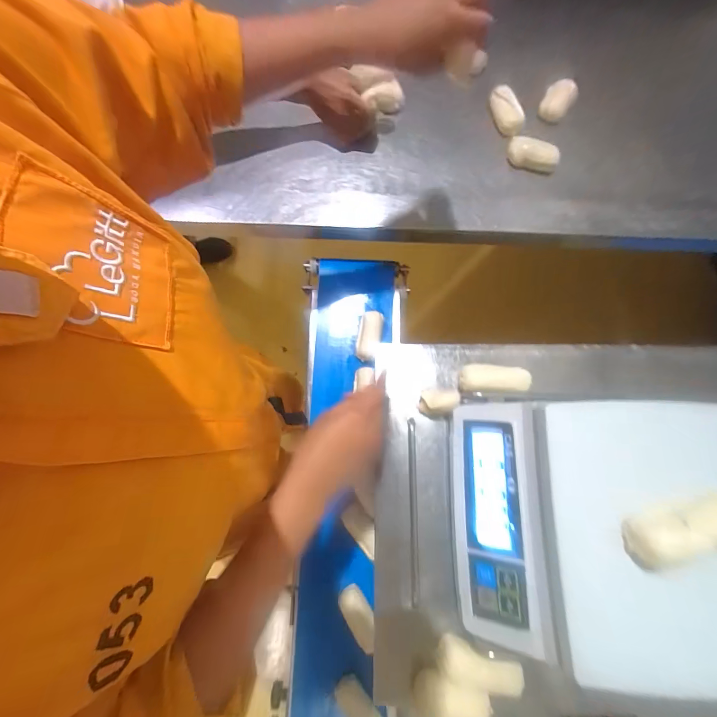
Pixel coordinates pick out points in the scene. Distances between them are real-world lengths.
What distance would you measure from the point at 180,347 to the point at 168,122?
0.817 ft

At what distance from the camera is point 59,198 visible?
186 millimetres

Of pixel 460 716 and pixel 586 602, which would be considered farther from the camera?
pixel 460 716

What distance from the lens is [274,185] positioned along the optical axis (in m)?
0.66

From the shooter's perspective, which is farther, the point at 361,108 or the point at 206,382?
the point at 361,108

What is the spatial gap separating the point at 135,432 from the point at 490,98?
2.361ft

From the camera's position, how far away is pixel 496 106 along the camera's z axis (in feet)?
1.96

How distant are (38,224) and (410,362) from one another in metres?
0.40

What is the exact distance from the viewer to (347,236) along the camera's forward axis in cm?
64.9

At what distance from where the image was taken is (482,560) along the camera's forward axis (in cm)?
36.3

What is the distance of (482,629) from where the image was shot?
354 mm

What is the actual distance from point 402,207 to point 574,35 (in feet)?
2.36

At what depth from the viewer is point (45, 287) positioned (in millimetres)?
161

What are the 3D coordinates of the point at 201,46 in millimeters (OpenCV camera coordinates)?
(-147, -293, 324)

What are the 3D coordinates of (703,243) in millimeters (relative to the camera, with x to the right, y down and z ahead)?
(591, -196, 590)

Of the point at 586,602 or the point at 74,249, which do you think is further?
the point at 586,602

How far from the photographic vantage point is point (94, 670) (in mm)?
181

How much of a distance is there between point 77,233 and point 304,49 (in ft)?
1.03

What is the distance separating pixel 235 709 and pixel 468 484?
0.986ft

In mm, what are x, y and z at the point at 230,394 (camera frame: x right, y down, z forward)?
(-95, 27, 256)

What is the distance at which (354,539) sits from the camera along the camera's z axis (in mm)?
586

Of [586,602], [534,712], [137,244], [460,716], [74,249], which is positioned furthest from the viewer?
[534,712]

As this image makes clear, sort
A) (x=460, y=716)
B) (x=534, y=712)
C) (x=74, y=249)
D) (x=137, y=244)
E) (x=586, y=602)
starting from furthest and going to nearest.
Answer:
(x=534, y=712)
(x=460, y=716)
(x=586, y=602)
(x=137, y=244)
(x=74, y=249)
